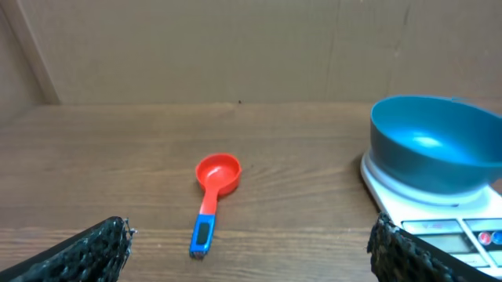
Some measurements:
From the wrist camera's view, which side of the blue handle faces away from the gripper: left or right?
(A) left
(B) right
A
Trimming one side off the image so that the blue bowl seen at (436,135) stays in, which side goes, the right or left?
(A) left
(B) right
A
